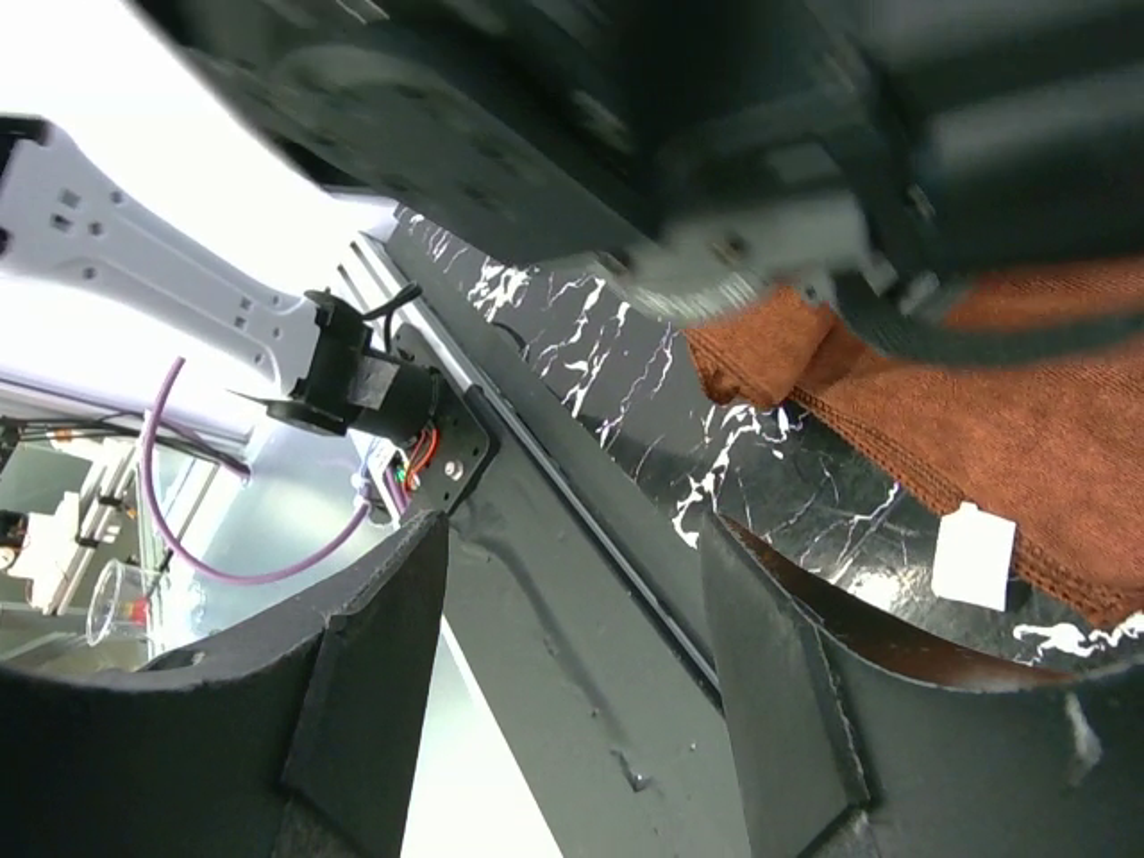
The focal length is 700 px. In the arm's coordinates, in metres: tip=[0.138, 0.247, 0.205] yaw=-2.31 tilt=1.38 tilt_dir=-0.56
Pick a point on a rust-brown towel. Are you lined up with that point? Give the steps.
Rust-brown towel: pixel (1039, 445)
Spot straight below the gripper: (907, 633)
Offset right in the picture ≈ 0.063 m
Offset up in the picture ≈ 0.060 m
Picture right, in the arm's axes = (cos(yaw), sin(yaw)) = (cos(-2.31), sin(-2.31)) = (-0.674, -0.739)
Picture up, in the arm's axes = (-sin(yaw), cos(yaw)) = (0.739, -0.674)
Move = offset right × picture right + offset up × picture up = 0.063 × (-0.674, -0.739) + 0.060 × (0.739, -0.674) = (0.002, -0.087) m
New position = tip + move = (0.138, 0.247) + (0.002, -0.087) = (0.140, 0.160) m
Distance to move = √(0.002² + (-0.087)²) = 0.087 m
Lined up (within 0.02 m)? 0.087 ≥ 0.02, so no
